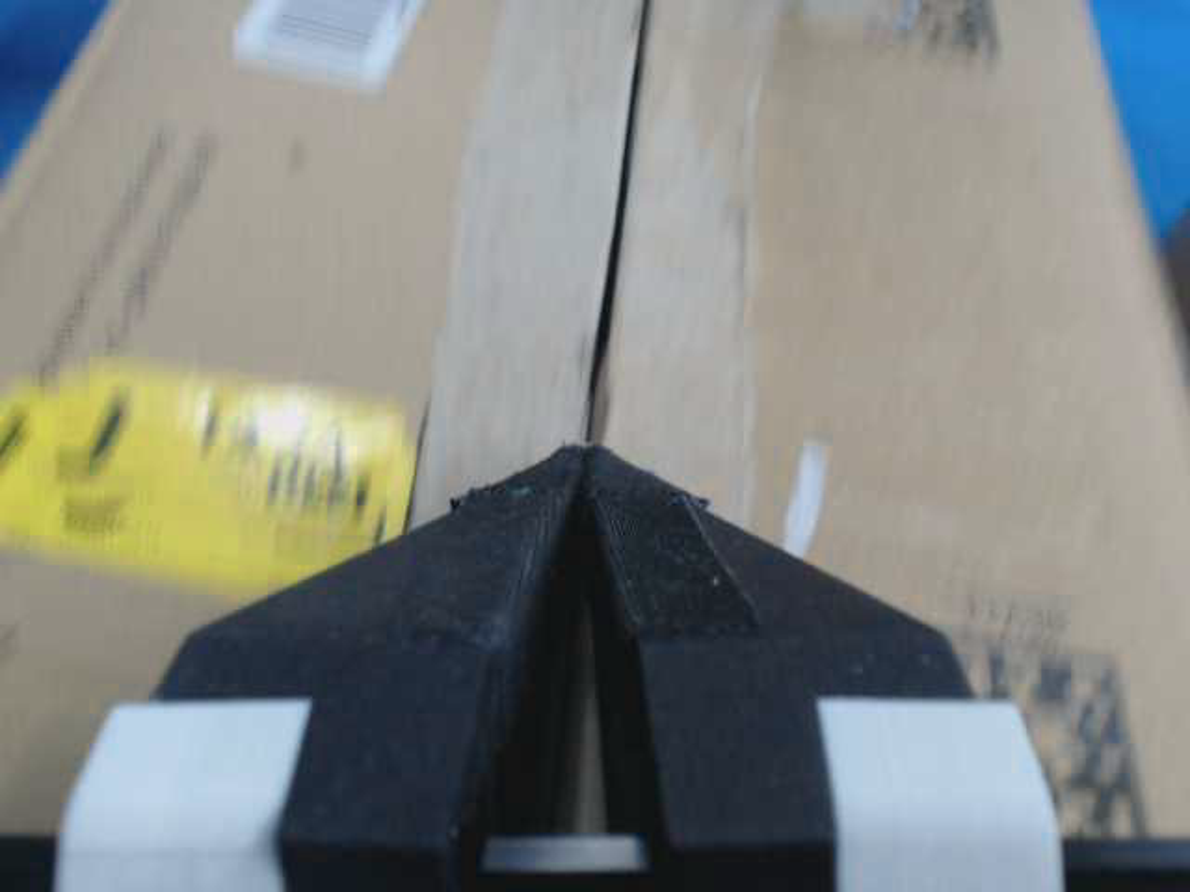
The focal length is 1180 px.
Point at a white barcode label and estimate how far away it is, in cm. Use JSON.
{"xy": [344, 41], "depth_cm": 21.7}
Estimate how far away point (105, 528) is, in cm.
15.1
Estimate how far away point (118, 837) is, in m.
0.064
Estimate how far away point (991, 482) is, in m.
0.183
